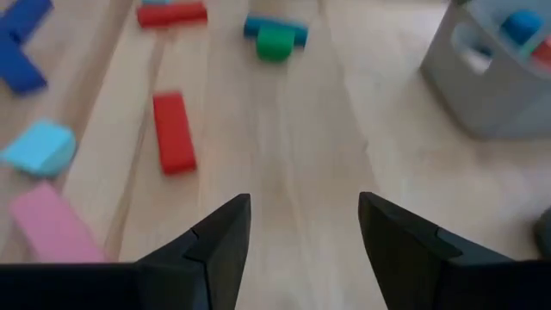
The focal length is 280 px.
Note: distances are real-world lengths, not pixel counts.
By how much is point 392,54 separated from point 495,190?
0.19 metres

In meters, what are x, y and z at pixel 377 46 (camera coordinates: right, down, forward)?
(0.125, -0.137, 0.343)

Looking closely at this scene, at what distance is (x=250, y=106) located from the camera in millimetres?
259

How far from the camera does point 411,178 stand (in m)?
0.23

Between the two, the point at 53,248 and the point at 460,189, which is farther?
the point at 460,189

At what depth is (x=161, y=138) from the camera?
0.685 ft

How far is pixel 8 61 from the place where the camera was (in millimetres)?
234

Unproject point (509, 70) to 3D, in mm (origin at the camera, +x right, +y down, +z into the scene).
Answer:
(187, -69, 221)

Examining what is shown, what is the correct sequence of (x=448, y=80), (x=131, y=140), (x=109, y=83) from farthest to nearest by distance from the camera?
(x=448, y=80) > (x=109, y=83) > (x=131, y=140)

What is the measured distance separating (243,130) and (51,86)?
6.86 inches

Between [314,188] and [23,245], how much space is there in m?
0.19

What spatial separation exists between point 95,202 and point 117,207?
0.051ft

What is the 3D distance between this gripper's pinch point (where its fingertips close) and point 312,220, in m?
0.10

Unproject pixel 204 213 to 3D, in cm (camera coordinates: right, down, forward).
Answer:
(-5.1, 4.1, 19.5)

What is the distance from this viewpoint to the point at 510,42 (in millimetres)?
292

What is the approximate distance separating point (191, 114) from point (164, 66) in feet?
0.23

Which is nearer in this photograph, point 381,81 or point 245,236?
point 245,236

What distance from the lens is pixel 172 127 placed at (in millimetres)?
215

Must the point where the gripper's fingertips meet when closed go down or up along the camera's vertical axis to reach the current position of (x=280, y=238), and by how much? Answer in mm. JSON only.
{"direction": "down", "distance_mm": 39}

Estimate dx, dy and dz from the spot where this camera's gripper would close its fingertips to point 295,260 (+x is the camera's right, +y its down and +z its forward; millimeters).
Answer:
(2, 51, 75)

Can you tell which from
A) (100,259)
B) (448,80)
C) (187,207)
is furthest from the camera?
(448,80)

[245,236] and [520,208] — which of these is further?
[520,208]

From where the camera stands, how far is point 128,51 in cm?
28.1

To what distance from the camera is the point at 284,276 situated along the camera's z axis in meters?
0.18

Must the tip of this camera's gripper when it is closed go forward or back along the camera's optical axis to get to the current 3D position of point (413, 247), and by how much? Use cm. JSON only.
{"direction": "back", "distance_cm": 4.2}

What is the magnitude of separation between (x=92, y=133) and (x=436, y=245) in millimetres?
245

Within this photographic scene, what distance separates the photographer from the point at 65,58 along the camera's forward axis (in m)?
0.26
